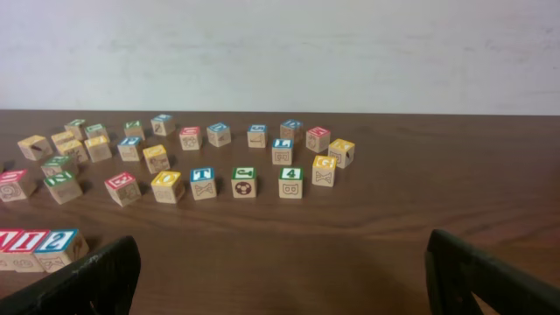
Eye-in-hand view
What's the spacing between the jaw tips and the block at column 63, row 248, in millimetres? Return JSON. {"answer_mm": 278}
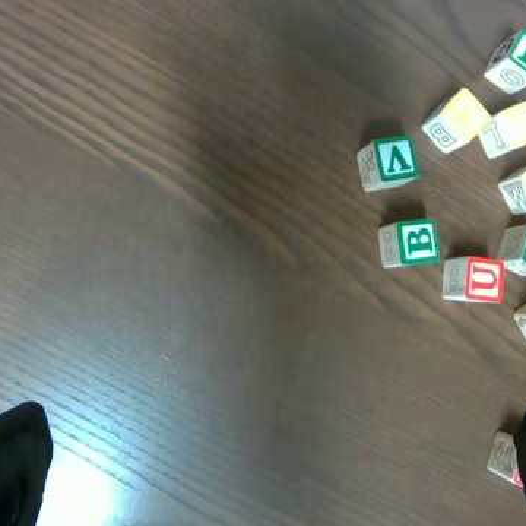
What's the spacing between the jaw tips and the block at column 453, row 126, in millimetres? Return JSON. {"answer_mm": 303}
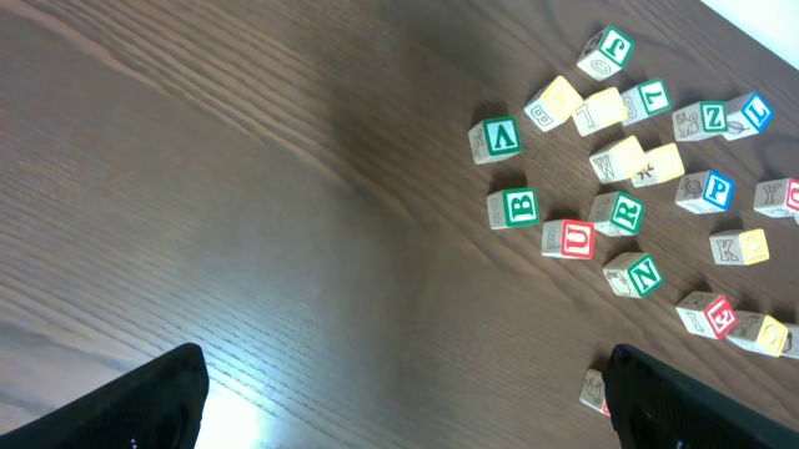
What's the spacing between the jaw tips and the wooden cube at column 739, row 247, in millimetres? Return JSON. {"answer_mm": 418}
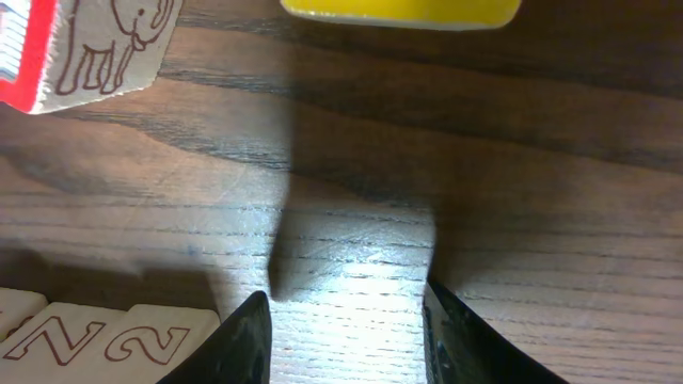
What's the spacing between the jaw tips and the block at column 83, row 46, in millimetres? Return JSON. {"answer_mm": 81}
